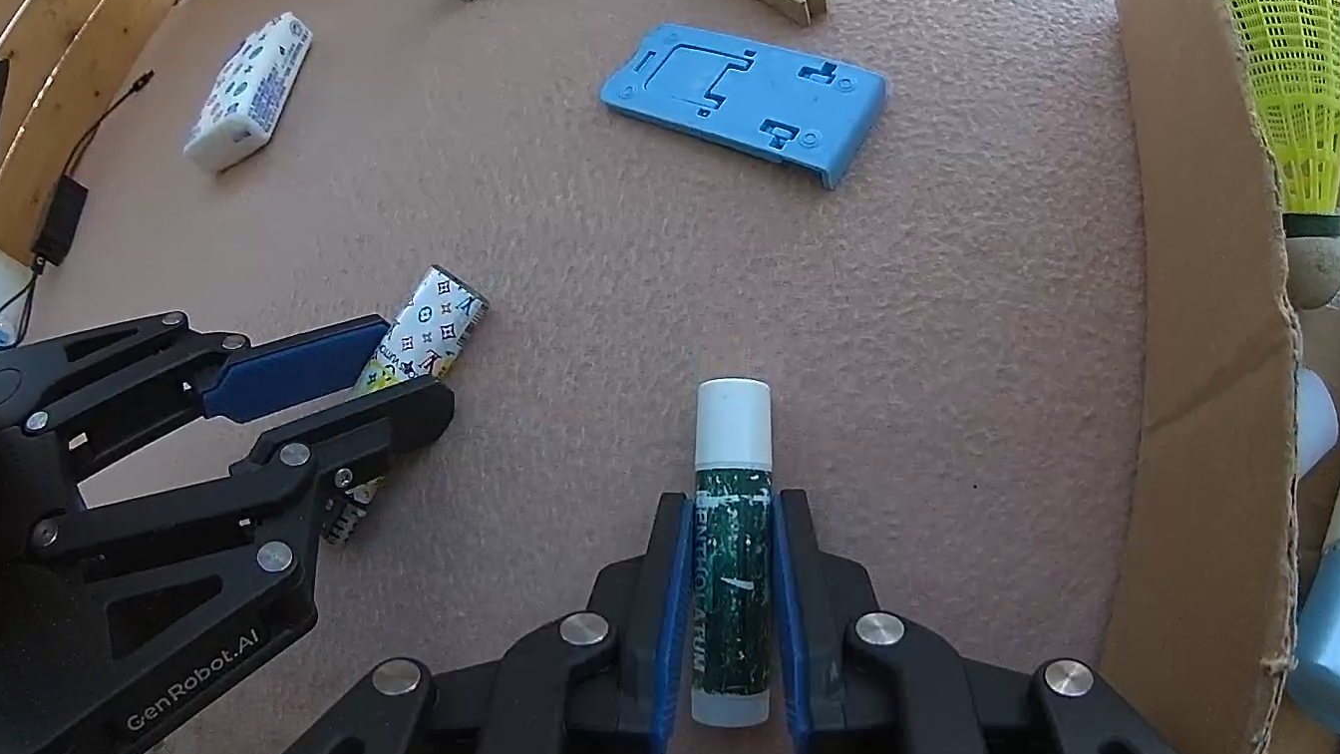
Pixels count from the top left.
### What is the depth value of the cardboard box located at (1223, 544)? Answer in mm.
67 mm

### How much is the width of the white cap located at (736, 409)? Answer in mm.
15 mm

